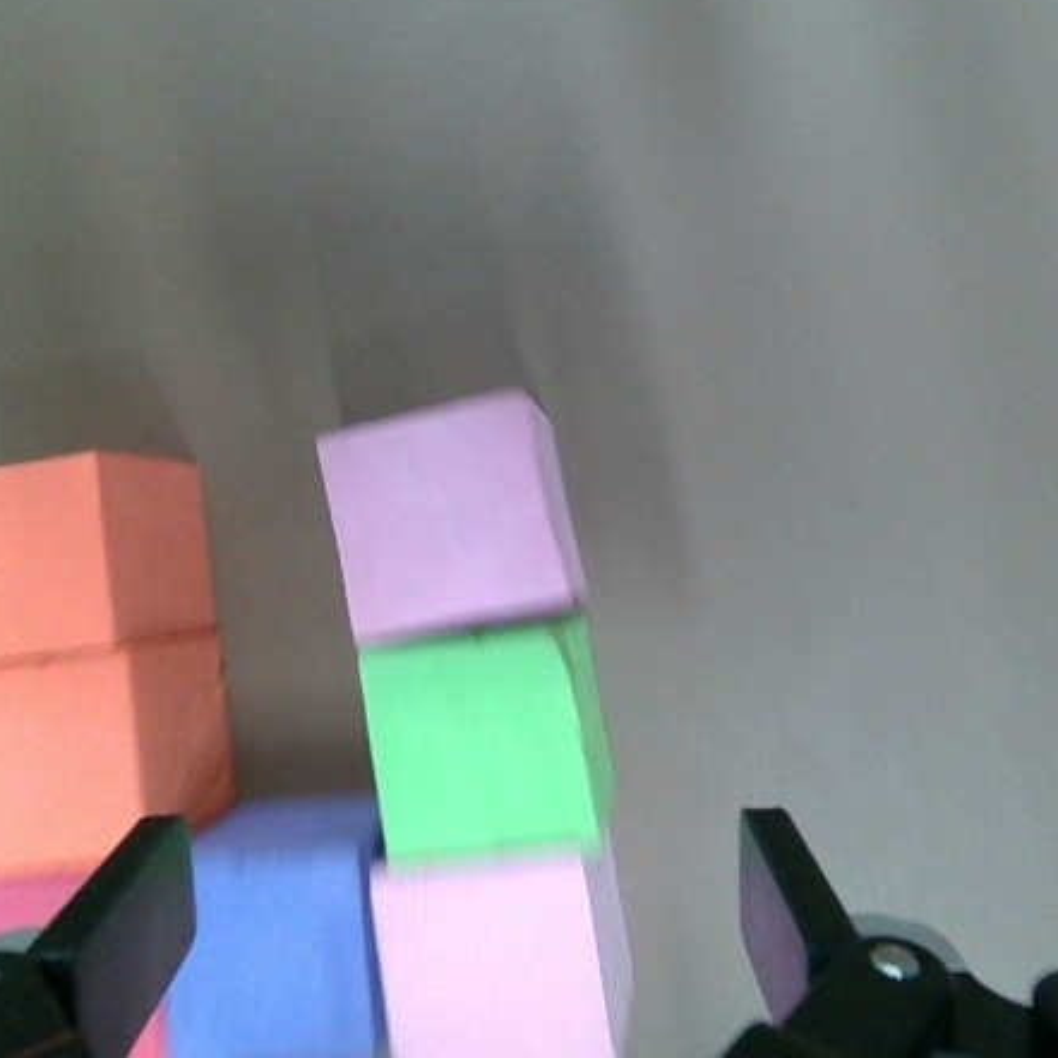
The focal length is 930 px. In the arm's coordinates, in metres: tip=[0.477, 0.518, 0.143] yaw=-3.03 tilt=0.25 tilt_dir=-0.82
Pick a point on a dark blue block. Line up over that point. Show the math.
Dark blue block: pixel (286, 927)
Spot straight below the gripper: (533, 737)
Offset right in the image ≈ -0.068 m
Offset up in the image ≈ -0.053 m
Image right, in the arm's axes = (cos(yaw), sin(yaw)) = (cos(-3.03), sin(-3.03)) = (-0.994, -0.111)
Image up, in the arm's axes = (-sin(yaw), cos(yaw)) = (0.111, -0.994)
Move = offset right · image right + offset up · image up = -0.068 · (-0.994, -0.111) + (-0.053) · (0.111, -0.994) = (0.062, 0.060) m
Goal = tip + move = (0.477, 0.518) + (0.062, 0.060) = (0.539, 0.578) m
Length of the move = √(0.062² + 0.060²) = 0.086 m
Lined up to begin with (within 0.02 m)? 0.086 ≥ 0.02, so no
